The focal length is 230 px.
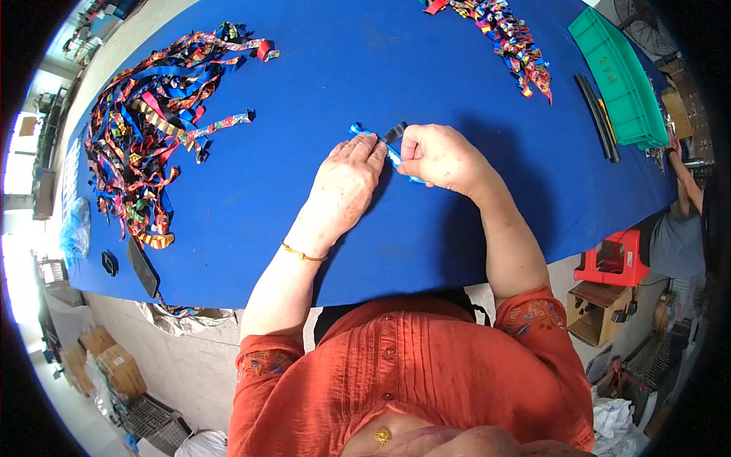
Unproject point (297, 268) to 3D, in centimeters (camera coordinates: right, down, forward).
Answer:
(-8.2, 5.8, 28.4)

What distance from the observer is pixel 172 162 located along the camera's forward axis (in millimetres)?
373

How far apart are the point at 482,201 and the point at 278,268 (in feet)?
0.886

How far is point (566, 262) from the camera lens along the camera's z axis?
3.344 ft

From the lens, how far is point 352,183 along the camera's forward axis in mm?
269

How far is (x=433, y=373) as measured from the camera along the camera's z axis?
0.664 ft

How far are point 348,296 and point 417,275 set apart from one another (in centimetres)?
11.3

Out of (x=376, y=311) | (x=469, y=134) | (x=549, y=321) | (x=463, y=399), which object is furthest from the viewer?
(x=376, y=311)

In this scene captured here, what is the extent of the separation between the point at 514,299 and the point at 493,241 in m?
0.096

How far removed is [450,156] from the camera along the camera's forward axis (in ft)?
0.801

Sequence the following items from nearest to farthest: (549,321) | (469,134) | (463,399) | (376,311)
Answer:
(463,399), (549,321), (469,134), (376,311)

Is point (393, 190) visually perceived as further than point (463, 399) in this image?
Yes

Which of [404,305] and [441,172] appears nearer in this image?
[441,172]

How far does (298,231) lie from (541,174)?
1.348ft

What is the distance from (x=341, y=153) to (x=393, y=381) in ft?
0.939

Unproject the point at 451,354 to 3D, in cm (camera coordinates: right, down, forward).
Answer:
(9.6, 14.2, 21.3)

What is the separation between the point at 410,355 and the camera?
0.236 meters

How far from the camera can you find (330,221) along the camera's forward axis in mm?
276

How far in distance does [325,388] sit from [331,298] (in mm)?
172

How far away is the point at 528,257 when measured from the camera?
0.258m

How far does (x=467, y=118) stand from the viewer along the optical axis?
1.106ft

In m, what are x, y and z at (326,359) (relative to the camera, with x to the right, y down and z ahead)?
(-0.043, 0.160, 0.239)

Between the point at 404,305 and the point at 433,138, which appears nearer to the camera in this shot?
the point at 433,138
